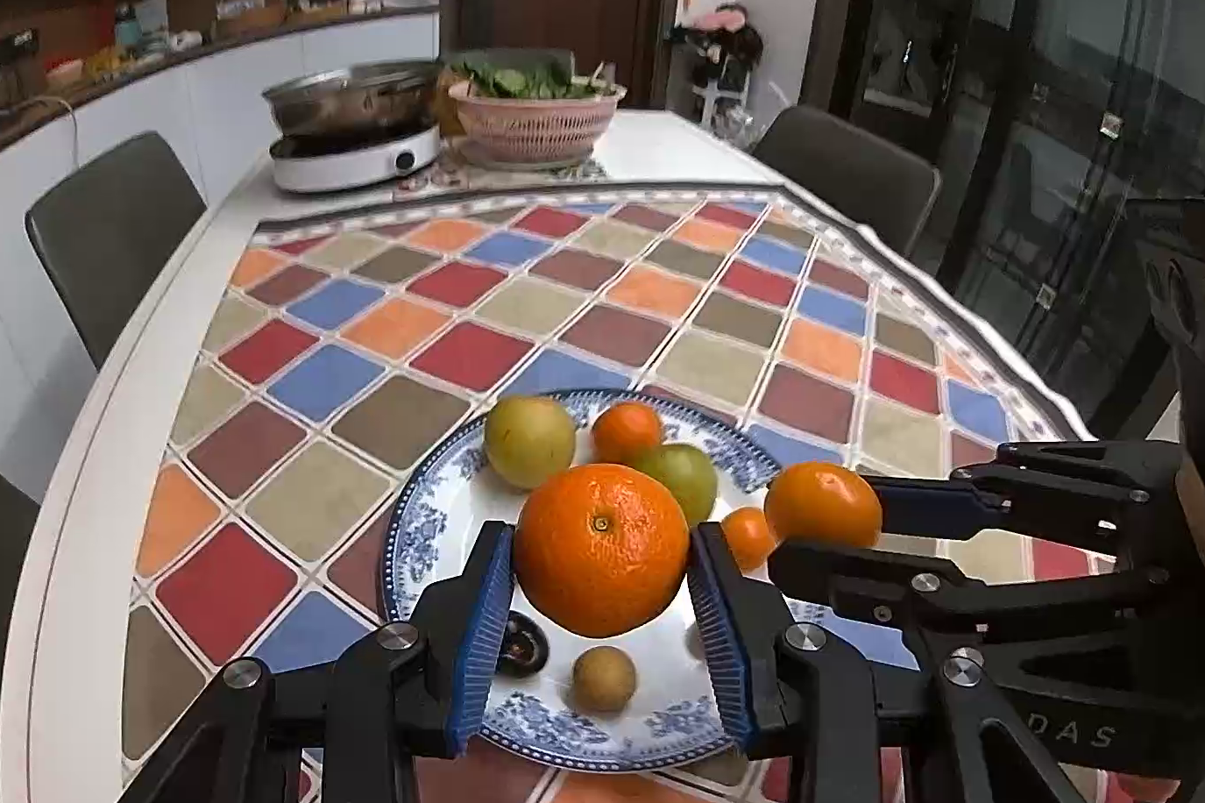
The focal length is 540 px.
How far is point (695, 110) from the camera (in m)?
1.948
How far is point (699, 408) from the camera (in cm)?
34.4
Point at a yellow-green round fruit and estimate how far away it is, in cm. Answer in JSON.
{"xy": [530, 441], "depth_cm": 25.7}
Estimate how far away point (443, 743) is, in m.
0.062
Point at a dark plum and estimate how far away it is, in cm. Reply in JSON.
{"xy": [525, 647], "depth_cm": 19.6}
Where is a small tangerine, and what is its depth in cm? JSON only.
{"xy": [627, 431], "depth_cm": 27.5}
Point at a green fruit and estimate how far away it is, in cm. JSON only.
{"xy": [682, 476], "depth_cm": 24.4}
